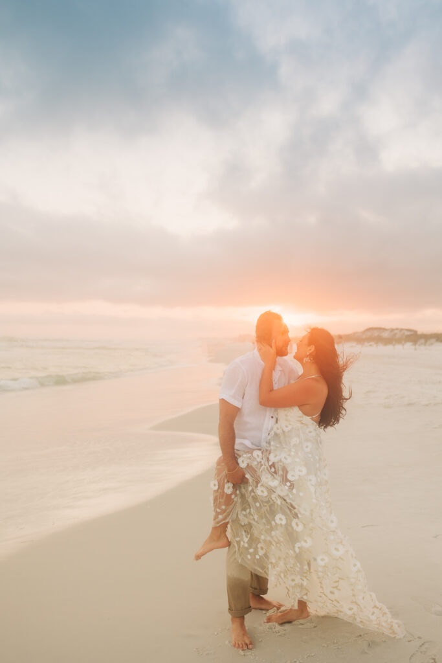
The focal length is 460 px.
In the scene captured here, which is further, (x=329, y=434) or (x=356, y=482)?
(x=329, y=434)

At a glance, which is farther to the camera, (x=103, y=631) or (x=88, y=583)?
(x=88, y=583)

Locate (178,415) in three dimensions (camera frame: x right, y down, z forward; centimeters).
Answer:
(-112, 224, 1220)

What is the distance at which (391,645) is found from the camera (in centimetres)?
304

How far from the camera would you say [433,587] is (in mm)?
3750

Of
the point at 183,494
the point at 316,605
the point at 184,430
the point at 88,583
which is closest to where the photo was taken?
the point at 316,605

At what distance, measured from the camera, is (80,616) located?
352 cm

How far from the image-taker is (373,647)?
9.95 ft

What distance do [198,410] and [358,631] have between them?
9.79 meters

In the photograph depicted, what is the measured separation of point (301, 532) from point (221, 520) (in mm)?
564

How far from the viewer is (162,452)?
8500mm

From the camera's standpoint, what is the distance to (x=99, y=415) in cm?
1247

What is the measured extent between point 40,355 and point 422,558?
137ft

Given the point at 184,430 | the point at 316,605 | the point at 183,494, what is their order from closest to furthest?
the point at 316,605
the point at 183,494
the point at 184,430

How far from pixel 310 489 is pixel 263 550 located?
1.79ft

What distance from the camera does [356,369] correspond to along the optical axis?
2480cm

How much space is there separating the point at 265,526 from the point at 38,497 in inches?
162

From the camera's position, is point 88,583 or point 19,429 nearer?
point 88,583

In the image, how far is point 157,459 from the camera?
805 cm

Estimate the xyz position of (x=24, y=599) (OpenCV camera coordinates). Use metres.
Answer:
(-1.60, 2.18, 3.74)

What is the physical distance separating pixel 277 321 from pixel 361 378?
17.5 m

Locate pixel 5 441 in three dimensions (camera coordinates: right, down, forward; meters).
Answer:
(-4.40, 2.25, 9.37)

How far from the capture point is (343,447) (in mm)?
8430
